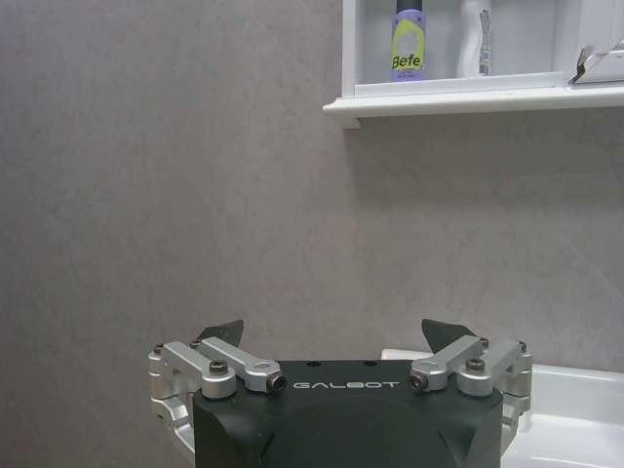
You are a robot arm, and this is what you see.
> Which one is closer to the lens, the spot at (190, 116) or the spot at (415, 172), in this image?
the spot at (415, 172)
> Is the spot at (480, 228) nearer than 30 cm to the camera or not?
no
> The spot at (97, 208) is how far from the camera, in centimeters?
around 76.6 cm
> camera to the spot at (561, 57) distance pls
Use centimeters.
around 49.4 cm
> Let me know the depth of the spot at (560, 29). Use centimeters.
around 50.8 cm
